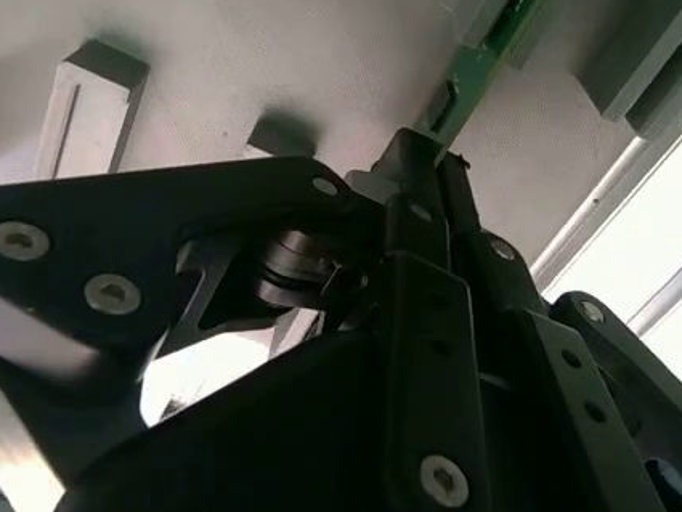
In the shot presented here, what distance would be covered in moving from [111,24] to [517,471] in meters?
0.136

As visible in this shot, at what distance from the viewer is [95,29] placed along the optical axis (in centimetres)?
15.5

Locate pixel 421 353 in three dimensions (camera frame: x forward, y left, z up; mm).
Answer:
(82, -10, -12)

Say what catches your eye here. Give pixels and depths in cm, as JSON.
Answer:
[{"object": "grey tray", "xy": [100, 116], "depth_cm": 15.9}]

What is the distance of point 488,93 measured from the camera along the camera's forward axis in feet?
0.509

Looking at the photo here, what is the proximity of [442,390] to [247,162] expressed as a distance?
0.055 m

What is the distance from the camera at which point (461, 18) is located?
0.450ft

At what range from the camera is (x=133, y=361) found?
7.3 cm

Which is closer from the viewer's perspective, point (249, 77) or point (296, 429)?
point (296, 429)

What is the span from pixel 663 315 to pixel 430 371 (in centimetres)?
15.3

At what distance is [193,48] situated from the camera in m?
0.155

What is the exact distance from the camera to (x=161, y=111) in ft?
0.545

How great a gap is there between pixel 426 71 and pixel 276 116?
0.040 meters

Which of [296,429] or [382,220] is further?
[382,220]

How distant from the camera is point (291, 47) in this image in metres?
0.153

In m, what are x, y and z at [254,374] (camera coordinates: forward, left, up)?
(0.080, 0.010, -0.014)

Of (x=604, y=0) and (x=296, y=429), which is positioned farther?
(x=604, y=0)

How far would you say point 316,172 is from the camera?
0.121m
